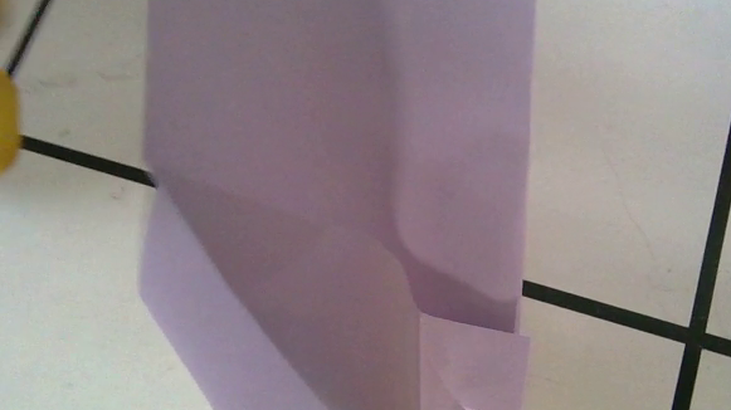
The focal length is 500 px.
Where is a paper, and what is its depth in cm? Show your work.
Position in the image: (336, 116)
Opposite edges: (150, 223), (523, 231)
Apparent span = sqrt((523 - 150)^2 + (231 - 223)^2) = 373 px
Real span: about 9.8 cm
Depth = focal length * real span / apparent span = 500 * 9.8 / 373 = 13.1 cm
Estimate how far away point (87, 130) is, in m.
0.138
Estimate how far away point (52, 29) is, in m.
0.146
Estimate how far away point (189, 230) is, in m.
0.130
